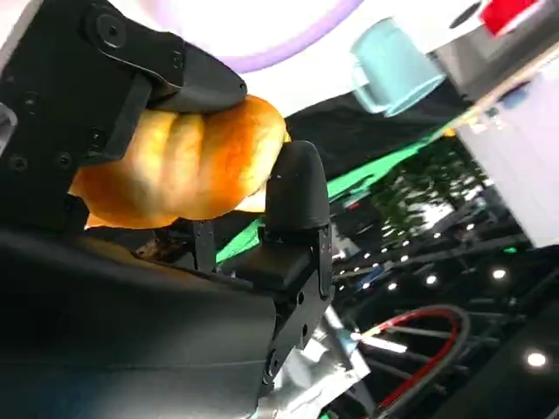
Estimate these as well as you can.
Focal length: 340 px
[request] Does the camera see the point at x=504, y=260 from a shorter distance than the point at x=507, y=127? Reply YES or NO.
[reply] NO
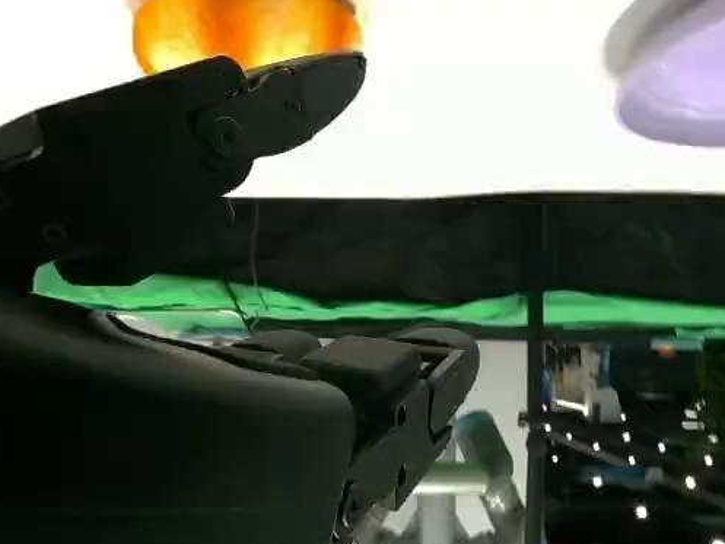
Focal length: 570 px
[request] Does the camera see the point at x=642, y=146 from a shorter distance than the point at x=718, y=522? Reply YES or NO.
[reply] YES
